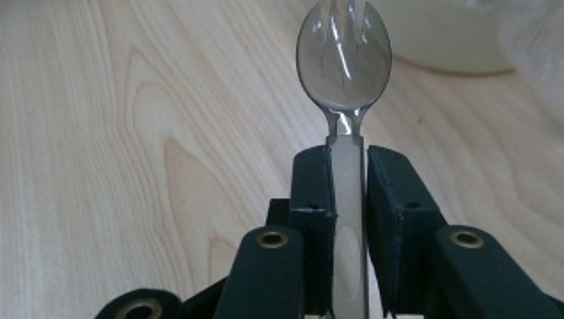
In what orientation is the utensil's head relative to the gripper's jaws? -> The utensil's head points away from the gripper, extending beyond the tips of the jaws.
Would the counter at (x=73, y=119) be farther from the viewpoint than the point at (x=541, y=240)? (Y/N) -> Y
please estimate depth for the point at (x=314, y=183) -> approx. 0.087 metres
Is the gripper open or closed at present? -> The gripper is closed around the handle of a utensil.
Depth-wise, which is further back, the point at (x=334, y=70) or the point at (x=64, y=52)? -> the point at (x=64, y=52)
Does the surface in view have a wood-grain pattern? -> Yes, it does.
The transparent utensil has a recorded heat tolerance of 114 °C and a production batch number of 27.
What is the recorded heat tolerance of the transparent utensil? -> 114 °C
